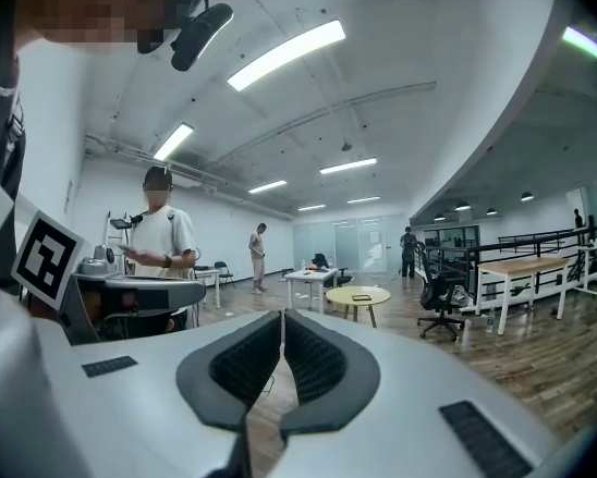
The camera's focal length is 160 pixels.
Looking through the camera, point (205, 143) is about 9 ft away.
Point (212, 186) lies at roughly 13 ft from the camera.
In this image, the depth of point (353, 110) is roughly 8 ft.
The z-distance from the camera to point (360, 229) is 22 ft.
